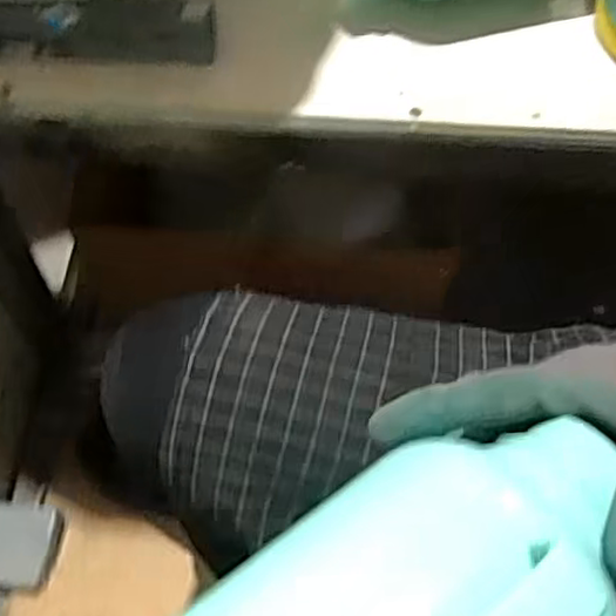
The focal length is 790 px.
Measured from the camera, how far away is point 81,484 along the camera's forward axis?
0.893m

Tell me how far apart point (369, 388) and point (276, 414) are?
0.172 feet

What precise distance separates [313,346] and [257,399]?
44mm

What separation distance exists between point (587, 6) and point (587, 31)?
50mm

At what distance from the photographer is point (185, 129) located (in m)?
0.614

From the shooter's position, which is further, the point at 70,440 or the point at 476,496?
the point at 70,440

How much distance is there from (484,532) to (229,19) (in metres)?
0.486

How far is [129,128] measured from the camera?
614 mm

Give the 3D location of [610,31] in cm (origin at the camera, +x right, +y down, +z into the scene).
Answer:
(25.8, -23.6, 65.5)

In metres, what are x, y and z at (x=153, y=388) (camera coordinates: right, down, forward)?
(-0.092, 0.048, 0.478)

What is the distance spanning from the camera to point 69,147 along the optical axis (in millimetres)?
636

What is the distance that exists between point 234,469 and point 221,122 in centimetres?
28.9

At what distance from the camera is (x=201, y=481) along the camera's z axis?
0.435m

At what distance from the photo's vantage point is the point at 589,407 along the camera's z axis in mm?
344

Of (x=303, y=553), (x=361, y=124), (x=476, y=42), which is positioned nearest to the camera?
(x=303, y=553)

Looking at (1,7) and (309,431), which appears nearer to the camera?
(309,431)

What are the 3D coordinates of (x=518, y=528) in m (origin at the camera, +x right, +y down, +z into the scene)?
(0.082, 0.086, 0.311)

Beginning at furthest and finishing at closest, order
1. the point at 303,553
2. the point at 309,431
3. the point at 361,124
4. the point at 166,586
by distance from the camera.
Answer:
1. the point at 166,586
2. the point at 361,124
3. the point at 309,431
4. the point at 303,553

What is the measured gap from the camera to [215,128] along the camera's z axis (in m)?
0.610

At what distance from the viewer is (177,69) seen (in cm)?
62.6

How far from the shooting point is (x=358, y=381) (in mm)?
436

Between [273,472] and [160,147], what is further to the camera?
[160,147]

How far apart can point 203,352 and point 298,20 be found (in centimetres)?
36.4
